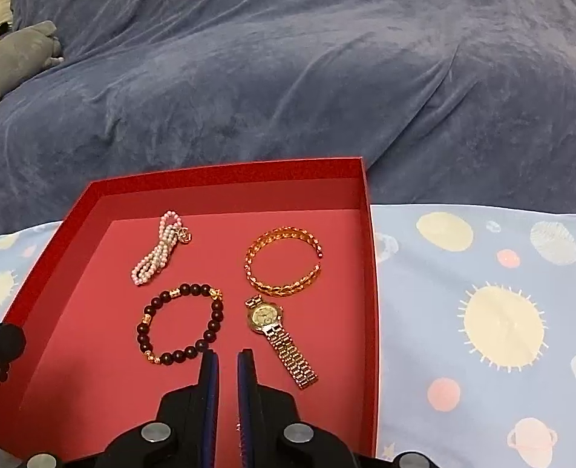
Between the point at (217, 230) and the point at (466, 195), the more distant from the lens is the point at (466, 195).
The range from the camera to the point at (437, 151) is 65.9 centimetres.
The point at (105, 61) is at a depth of 84.7 centimetres.
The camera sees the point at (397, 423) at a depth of 17.9 centimetres.
